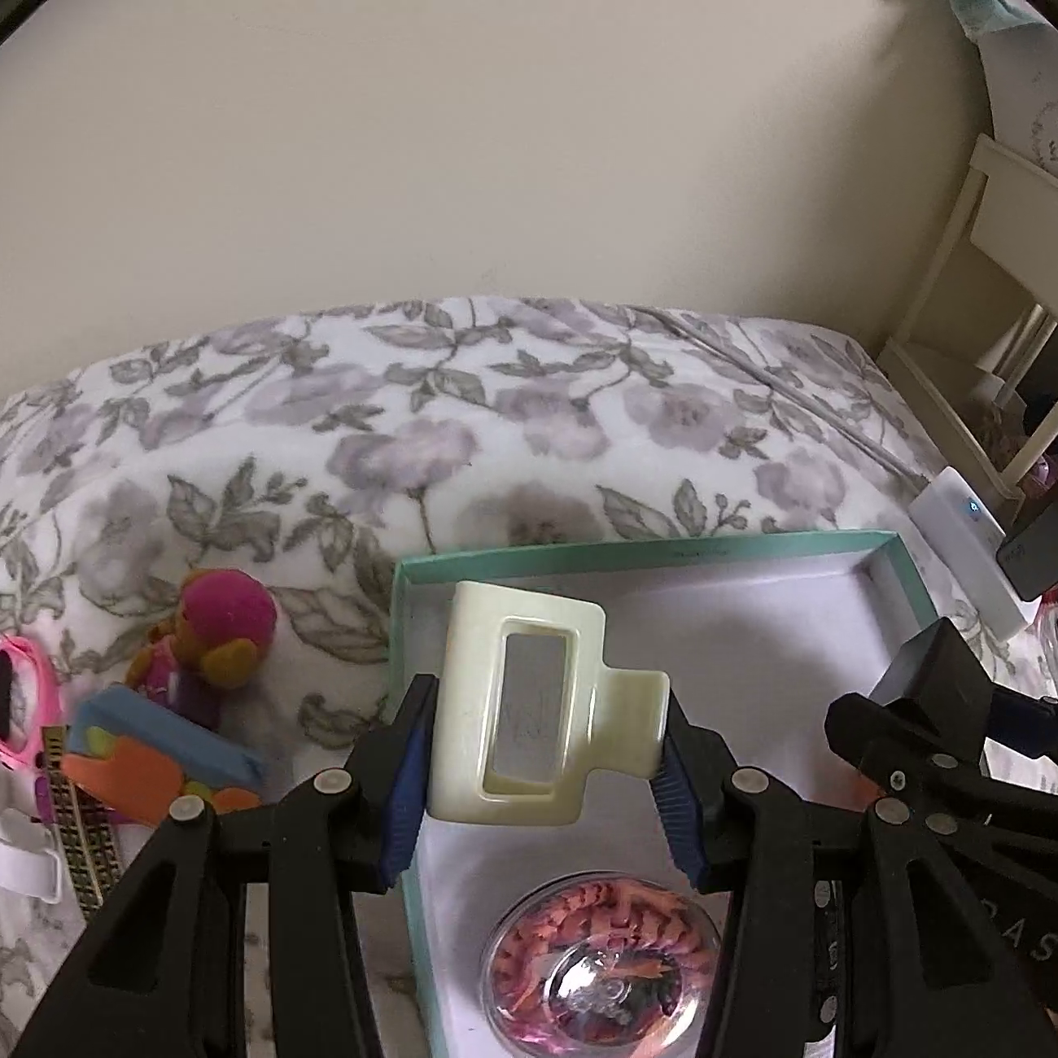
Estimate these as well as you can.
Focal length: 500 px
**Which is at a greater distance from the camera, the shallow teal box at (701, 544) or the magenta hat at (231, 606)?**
The shallow teal box.

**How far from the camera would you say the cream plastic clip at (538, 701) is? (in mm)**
Roughly 102 mm.

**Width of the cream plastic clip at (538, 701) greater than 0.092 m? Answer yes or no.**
No.

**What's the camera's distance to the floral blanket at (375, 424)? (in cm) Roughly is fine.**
Roughly 24 cm.

